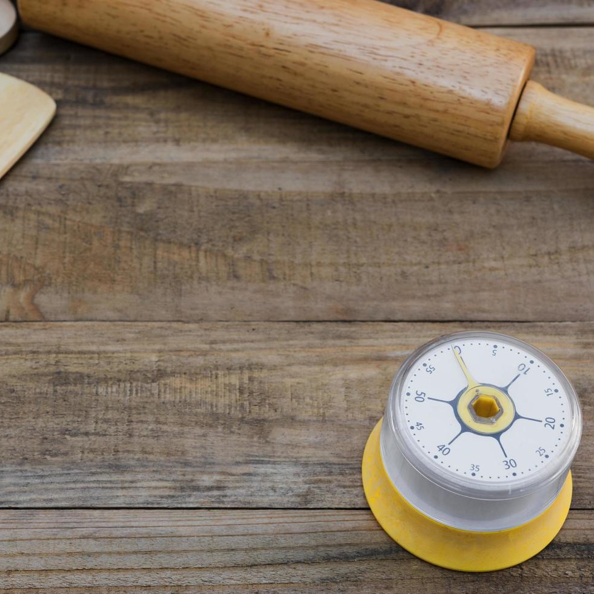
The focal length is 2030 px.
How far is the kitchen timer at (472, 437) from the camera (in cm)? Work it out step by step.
Opposite edges: (472, 331), (472, 572)
Physical size ≈ 8.4 cm
Size in the image = 572 − 331 = 241 px
Distance from the camera = focal length × physical size ÷ size in the image = 2030 × 8.4 ÷ 241 = 70.8 cm
